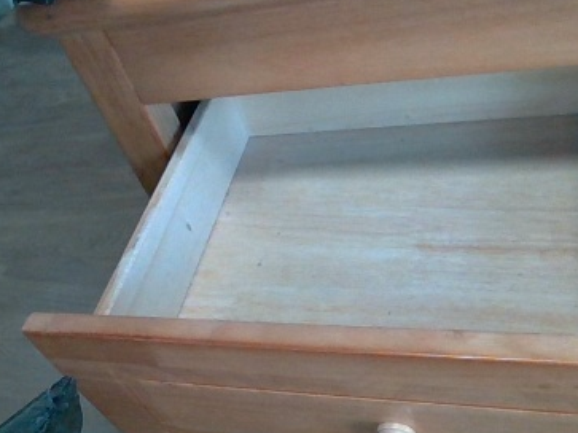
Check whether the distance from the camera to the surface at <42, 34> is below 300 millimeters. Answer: no
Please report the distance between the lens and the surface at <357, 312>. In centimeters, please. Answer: roughly 40.6 centimeters
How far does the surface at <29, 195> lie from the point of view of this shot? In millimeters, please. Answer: roughly 1163 millimeters
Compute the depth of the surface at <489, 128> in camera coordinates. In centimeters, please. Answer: roughly 49.2 centimeters
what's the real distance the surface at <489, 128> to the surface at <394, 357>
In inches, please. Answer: roughly 11.2 inches
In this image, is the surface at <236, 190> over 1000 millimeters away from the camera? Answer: no
